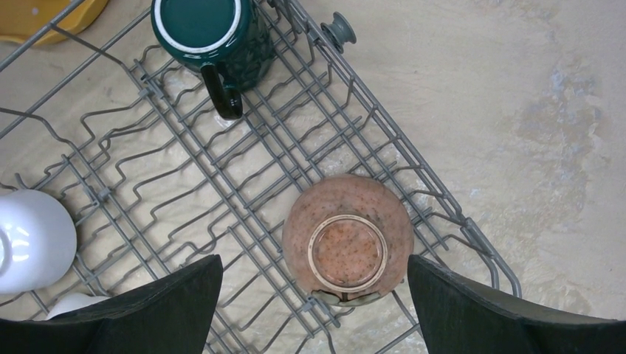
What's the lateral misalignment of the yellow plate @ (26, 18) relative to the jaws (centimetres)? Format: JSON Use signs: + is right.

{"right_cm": -31.8}

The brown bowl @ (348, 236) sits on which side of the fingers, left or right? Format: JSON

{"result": "right"}

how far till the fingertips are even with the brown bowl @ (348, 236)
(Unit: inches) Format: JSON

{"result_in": 3.2}

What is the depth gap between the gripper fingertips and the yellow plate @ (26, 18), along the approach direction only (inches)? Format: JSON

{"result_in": 11.9}

